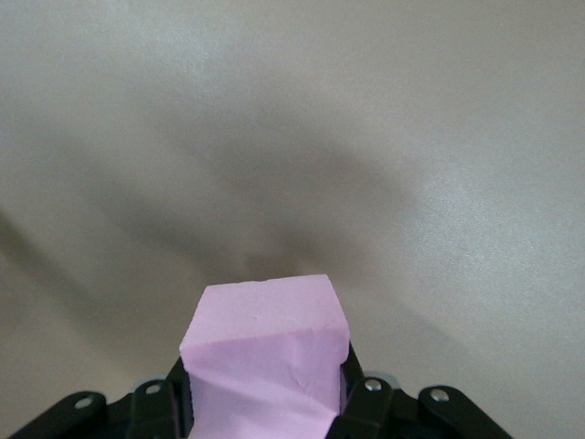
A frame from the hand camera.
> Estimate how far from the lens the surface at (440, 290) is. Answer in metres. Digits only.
0.238
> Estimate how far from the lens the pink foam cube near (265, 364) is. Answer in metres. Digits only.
0.121
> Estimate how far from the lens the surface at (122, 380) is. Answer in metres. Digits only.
0.300
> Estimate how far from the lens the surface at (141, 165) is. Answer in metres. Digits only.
0.279
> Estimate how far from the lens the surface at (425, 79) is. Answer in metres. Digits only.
0.229
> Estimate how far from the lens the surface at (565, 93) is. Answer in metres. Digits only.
0.212
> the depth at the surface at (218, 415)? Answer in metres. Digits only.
0.125
